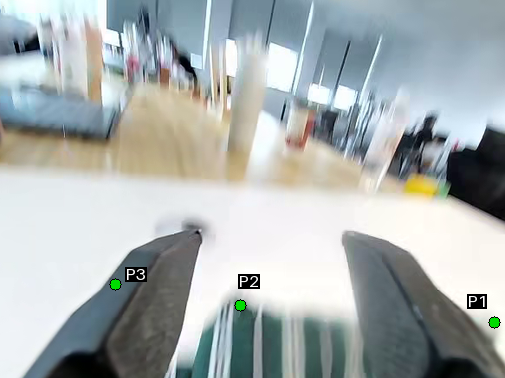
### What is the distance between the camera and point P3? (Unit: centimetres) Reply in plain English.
The camera's distance to point P3 comes out to 6.0 cm.

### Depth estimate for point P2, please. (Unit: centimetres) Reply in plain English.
In this image, the depth of point P2 is roughly 16.7 cm.

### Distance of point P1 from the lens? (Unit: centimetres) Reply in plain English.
Point P1 lies at roughly 21.5 cm from the camera.

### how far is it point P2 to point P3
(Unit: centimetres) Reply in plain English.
Between point P2 and point P3, the distance is 12.2 cm.

